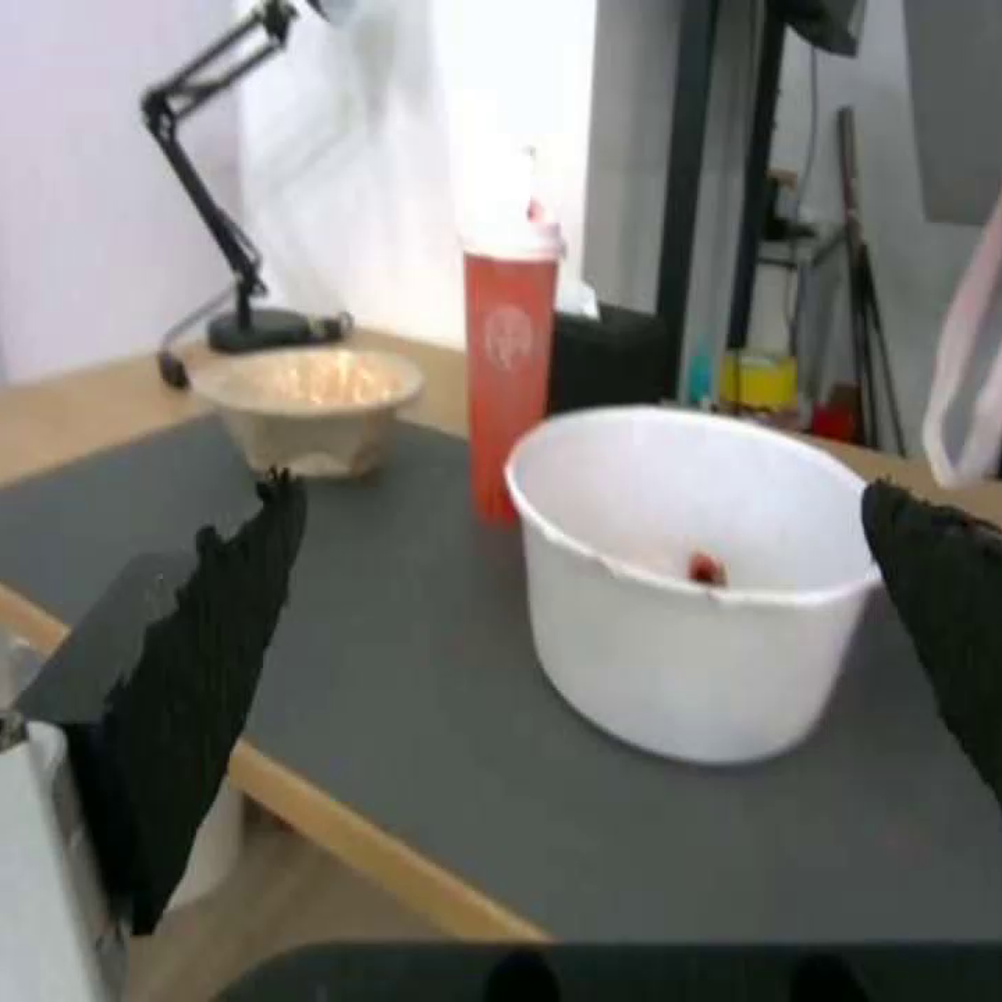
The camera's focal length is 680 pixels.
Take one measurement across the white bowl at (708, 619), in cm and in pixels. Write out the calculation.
Actual size ≈ 22.5 cm
Edges: (673, 410), (733, 762)
Size in the image = √((733 − 673)² + (762 − 410)²) = 357 px
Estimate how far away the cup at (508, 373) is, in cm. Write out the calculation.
Actual size ≈ 6.7 cm
Edges: (468, 373), (549, 373)
Size in the image = 549 − 468 = 81 px
Distance = focal length × actual size / size in the image = 680 × 6.7 / 81 = 56.2 cm
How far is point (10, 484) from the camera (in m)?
0.593
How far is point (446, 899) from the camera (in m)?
0.309
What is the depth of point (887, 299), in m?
2.726
